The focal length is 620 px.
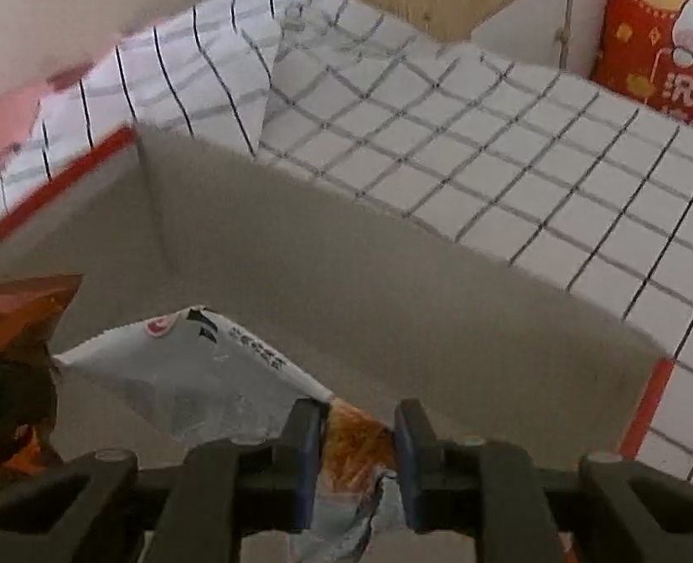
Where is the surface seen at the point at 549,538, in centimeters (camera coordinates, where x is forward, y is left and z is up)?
(6.6, -2.4, -3.0)

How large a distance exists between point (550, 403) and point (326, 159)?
0.264 m

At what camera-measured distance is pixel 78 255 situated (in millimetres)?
300

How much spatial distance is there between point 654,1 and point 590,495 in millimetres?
917

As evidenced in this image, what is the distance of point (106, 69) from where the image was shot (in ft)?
1.635

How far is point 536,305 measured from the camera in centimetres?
21.9

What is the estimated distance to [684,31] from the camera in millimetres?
760

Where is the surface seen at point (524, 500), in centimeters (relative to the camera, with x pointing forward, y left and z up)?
(7.6, -2.3, -2.9)

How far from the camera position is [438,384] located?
11.15 inches

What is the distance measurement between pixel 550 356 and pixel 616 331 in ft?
0.112

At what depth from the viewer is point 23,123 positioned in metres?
0.514

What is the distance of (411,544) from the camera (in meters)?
0.251

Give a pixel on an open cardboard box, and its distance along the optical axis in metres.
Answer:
(372, 276), 0.266 metres

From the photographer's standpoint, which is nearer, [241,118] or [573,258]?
[573,258]

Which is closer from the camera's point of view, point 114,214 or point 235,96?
point 114,214

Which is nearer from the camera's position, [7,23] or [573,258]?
[573,258]

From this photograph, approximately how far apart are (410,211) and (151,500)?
0.335m

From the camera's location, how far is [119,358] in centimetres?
16.3

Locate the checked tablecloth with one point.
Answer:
(665, 200)
